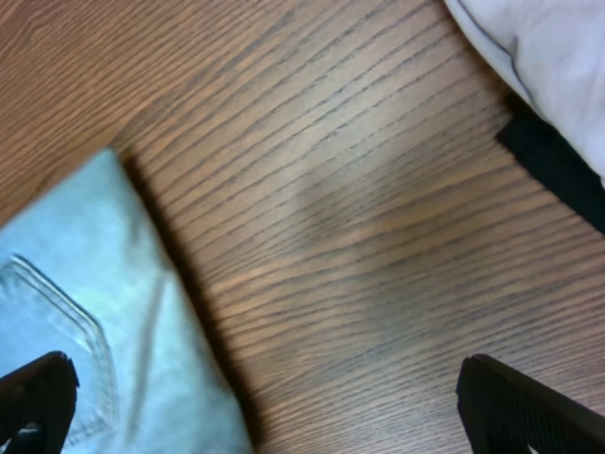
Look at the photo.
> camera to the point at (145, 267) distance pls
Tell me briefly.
I'd say 25.3 centimetres.
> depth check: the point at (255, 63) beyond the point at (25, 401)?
Yes
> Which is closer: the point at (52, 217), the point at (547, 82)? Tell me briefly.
The point at (547, 82) is closer to the camera.
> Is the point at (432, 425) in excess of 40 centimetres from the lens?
No
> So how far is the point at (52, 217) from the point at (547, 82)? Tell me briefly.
It comes to 28.3 centimetres.
